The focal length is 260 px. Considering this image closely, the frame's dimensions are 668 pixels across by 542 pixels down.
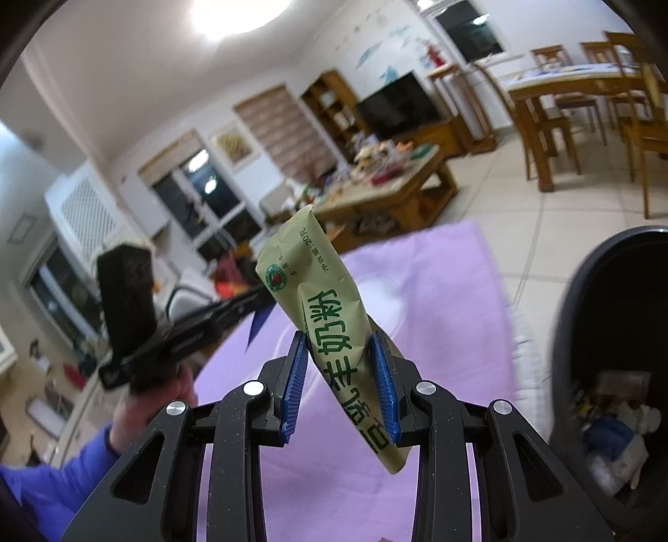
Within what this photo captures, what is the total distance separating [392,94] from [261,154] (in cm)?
213.0

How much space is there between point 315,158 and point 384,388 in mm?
4426

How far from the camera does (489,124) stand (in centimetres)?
223.7

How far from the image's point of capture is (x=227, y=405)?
71 mm

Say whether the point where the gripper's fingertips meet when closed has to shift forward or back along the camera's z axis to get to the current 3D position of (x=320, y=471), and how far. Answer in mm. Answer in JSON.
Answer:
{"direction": "forward", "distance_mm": 63}

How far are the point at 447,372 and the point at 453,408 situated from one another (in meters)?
0.145

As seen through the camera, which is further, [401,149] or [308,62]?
[308,62]

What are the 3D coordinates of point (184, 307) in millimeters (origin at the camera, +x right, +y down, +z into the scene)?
(-627, 123, 944)

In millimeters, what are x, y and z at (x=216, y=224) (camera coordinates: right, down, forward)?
(-1672, -764, 3339)

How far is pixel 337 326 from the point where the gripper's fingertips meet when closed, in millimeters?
16

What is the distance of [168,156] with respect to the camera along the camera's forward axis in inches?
111.98

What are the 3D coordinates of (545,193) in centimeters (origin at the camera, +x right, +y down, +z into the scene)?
(146.1, -58.6, 127.5)

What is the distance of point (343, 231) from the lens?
118.6 centimetres

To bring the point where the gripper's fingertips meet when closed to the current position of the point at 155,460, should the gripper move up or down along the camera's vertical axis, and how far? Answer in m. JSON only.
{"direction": "down", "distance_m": 0.021}

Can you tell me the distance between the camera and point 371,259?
16.43 inches

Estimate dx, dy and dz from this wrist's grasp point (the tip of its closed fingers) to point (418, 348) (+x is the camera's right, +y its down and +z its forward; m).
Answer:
(0.081, 0.033, 0.110)

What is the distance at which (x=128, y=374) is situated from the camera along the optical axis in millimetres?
132

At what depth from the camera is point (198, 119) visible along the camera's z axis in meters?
2.951

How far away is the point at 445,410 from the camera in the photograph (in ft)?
0.227

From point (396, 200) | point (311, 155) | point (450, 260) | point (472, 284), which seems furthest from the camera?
point (311, 155)

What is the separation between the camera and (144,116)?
7.188 feet

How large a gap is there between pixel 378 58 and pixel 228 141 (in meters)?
2.540

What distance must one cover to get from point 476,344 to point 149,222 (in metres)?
3.424

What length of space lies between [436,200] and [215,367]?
78.32 inches

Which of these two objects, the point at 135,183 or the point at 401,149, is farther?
the point at 135,183

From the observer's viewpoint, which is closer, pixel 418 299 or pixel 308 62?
pixel 418 299

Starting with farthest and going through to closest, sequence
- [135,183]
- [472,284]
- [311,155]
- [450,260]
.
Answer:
[311,155] > [135,183] > [450,260] > [472,284]
